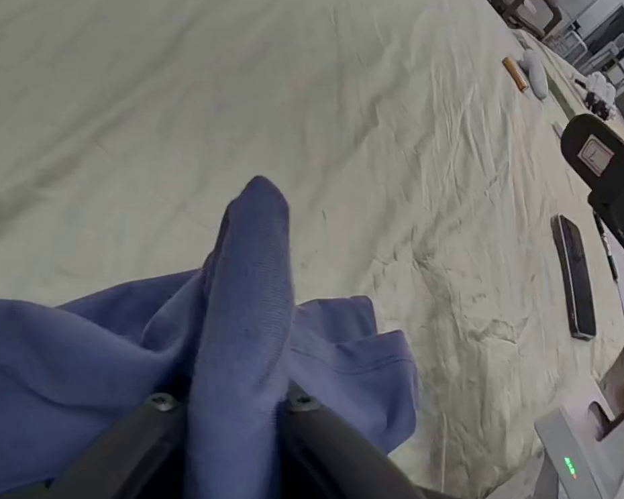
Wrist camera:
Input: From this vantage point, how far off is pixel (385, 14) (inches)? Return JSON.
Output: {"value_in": 17.6}
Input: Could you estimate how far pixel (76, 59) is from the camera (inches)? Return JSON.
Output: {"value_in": 8.0}
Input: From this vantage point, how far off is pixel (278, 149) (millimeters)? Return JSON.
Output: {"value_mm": 265}
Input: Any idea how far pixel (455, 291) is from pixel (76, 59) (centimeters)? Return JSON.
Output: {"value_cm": 34.4}
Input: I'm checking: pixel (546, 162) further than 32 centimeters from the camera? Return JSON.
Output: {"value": true}
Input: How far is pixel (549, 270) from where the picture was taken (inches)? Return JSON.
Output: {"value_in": 16.5}
